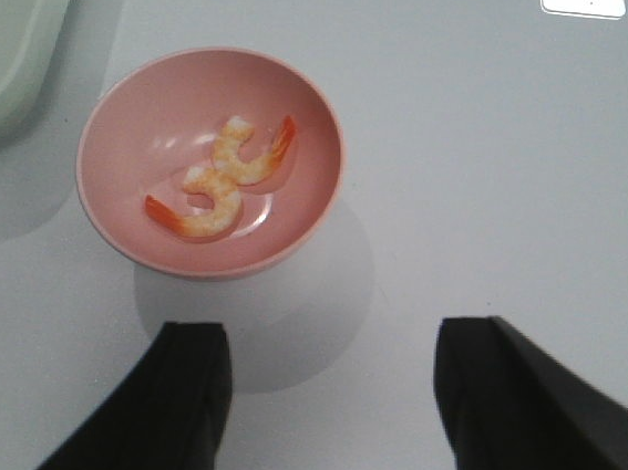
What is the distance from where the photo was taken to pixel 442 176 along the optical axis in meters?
0.35

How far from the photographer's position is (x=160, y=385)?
0.321 feet

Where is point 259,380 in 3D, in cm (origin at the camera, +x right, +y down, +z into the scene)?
(-2.9, 7.8, 29.5)

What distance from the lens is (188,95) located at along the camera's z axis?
0.32 metres

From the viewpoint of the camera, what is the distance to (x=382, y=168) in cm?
34.6

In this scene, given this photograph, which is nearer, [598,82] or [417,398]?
[417,398]

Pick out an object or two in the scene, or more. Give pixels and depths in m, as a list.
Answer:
- pink bowl (116, 126): 0.294 m
- slippery shrimp (223, 177): 0.320 m

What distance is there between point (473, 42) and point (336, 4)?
0.340 ft

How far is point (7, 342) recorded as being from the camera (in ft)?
0.97

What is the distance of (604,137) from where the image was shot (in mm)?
362

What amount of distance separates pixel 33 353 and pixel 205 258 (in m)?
0.10

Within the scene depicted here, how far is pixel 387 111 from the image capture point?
0.36m

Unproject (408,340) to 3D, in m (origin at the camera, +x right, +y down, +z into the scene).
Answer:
(0.053, 0.059, 0.306)

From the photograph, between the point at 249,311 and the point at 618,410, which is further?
the point at 249,311

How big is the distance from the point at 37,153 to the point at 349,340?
22.2cm

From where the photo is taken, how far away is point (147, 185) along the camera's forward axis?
0.32 metres

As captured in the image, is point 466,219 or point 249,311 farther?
point 466,219
